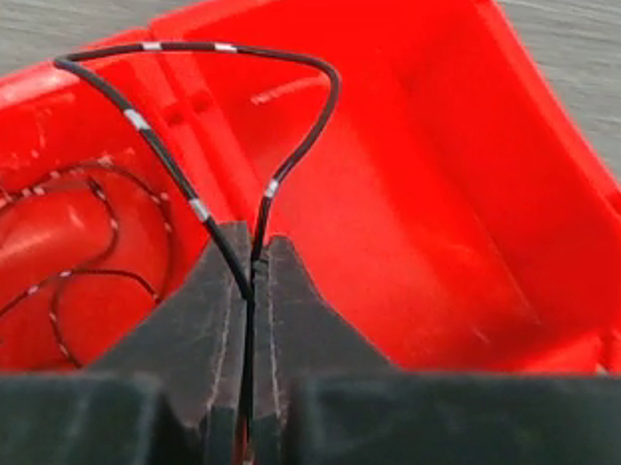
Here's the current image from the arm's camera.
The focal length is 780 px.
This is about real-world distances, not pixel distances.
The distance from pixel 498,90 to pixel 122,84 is 13.7cm.
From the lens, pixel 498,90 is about 28.8cm away.
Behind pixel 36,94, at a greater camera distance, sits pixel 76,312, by 5.7cm.
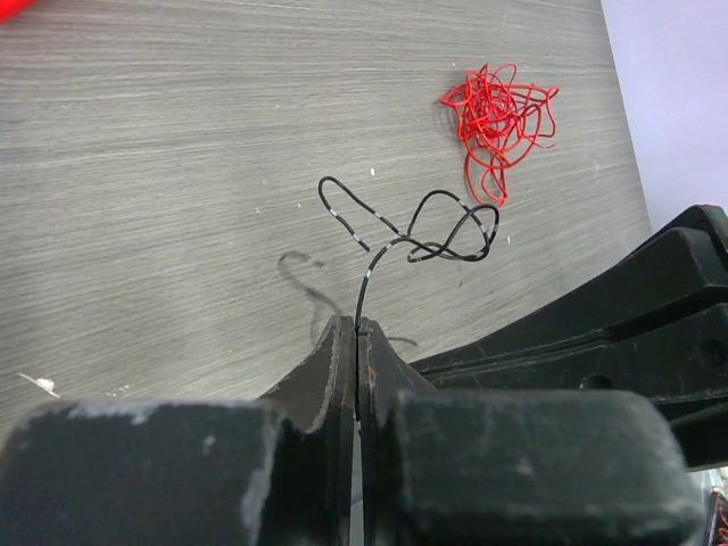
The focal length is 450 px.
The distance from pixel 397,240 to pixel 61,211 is 24.4cm.
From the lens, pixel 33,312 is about 24.4cm away.
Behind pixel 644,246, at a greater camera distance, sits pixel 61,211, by 11.4cm.
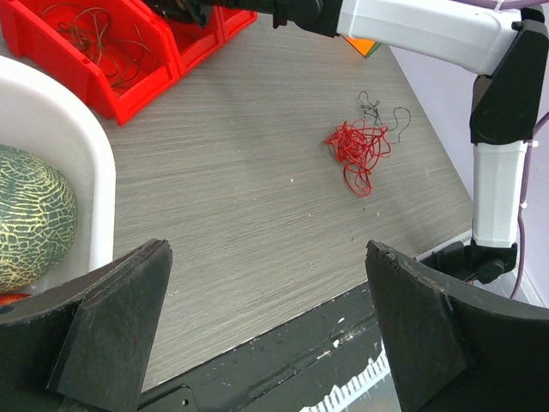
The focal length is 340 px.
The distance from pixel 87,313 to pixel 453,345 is 8.9cm.
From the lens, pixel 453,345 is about 7.9cm away.
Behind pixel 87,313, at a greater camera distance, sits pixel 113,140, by 33.1cm.
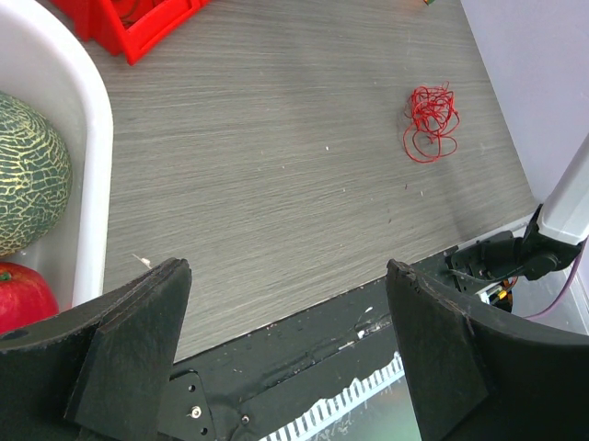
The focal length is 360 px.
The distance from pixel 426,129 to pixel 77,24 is 51.6cm.
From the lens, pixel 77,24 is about 34.9cm away.
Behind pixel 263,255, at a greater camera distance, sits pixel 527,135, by 37.4cm.
